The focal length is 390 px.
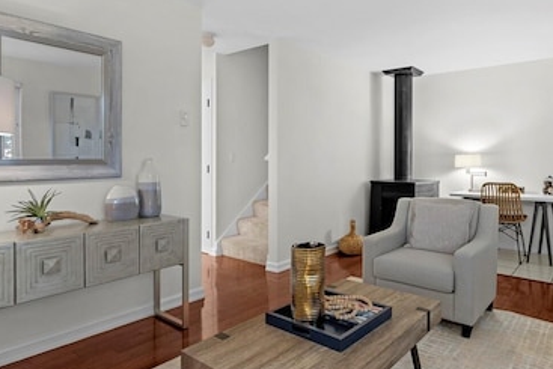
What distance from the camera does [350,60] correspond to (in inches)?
186

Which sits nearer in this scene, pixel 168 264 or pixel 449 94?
pixel 168 264

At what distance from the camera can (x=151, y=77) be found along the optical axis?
2974mm

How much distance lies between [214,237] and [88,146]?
2.39m

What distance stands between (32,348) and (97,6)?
2137 mm

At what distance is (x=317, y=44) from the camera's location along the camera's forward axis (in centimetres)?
410

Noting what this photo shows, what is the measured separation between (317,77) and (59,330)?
331cm

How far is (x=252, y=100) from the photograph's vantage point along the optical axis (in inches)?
195

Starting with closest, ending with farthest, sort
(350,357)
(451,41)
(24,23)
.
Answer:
(350,357)
(24,23)
(451,41)

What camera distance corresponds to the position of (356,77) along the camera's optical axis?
503 cm

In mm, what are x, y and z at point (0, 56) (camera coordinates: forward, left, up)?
(2317, 1491, 711)

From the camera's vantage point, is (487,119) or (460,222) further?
(487,119)

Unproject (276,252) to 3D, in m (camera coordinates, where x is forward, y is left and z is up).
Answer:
(4.00, -0.03, -0.68)

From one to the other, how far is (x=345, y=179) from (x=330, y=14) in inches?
86.7

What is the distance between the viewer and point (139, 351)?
97.3 inches

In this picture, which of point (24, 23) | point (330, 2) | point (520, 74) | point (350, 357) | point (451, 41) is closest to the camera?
point (350, 357)

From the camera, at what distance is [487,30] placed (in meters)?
3.43

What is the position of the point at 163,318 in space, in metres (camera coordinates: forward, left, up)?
(2.93, 0.78, -0.95)

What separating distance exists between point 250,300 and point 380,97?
361 cm

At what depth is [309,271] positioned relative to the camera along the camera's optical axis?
5.04 ft

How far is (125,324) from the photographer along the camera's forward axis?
2879mm

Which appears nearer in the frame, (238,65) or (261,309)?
(261,309)

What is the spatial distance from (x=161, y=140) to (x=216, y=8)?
117 centimetres
